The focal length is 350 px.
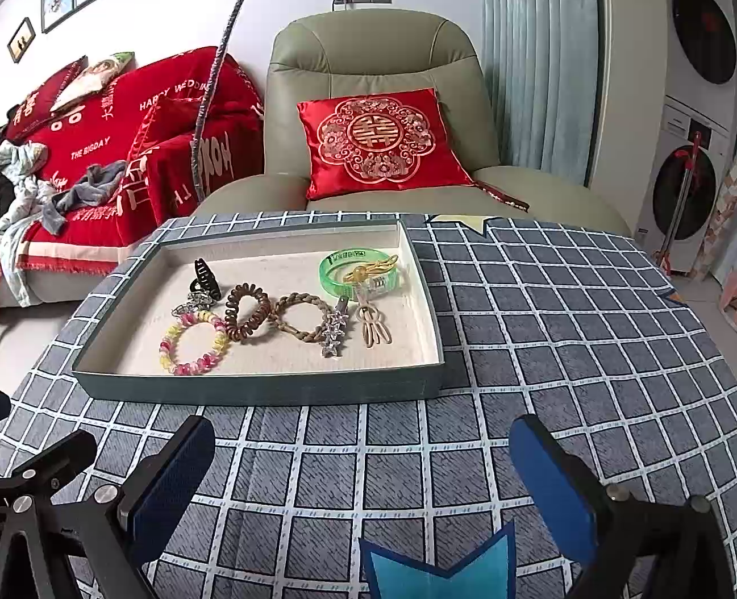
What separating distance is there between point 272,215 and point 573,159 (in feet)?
2.889

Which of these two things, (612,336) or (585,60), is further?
(585,60)

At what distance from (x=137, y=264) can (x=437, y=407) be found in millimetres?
418

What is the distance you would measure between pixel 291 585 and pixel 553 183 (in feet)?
3.043

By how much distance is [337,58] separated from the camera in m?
0.950

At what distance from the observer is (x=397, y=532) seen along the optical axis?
15.7cm

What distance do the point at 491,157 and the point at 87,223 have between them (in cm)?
136.3

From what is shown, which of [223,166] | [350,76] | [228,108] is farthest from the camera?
[228,108]

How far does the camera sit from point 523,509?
0.161 metres

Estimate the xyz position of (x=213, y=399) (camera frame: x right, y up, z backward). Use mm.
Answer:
(-108, -69, -219)

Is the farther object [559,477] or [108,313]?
[108,313]

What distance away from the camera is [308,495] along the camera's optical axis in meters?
0.175

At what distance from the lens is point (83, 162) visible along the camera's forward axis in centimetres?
121.7

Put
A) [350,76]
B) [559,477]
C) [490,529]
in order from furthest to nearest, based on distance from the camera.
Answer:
[350,76] → [490,529] → [559,477]

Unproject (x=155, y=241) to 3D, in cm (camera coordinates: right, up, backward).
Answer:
(-31.3, 9.0, -44.4)

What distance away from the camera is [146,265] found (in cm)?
33.5

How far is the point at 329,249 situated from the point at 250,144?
111.8cm

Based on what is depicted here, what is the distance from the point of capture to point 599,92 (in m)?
0.710

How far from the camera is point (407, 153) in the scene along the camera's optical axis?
831 millimetres

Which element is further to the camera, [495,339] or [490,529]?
[495,339]

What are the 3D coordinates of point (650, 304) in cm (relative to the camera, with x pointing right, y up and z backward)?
(32.5, 0.0, -30.6)

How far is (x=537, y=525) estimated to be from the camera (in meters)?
0.151

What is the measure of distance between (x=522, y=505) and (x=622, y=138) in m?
1.100
